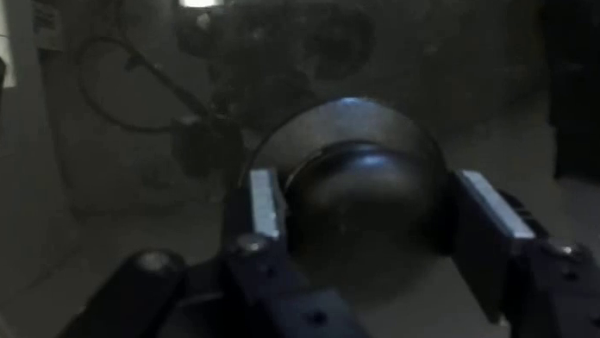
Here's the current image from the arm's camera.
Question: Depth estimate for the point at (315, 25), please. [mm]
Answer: About 201mm

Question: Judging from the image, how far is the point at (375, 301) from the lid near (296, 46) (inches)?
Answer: About 3.3in

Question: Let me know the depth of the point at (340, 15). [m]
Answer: About 0.201m

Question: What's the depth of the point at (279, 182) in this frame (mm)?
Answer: About 160mm

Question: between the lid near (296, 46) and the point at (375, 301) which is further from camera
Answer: The lid near (296, 46)

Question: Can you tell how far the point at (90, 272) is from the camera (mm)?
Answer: About 210mm

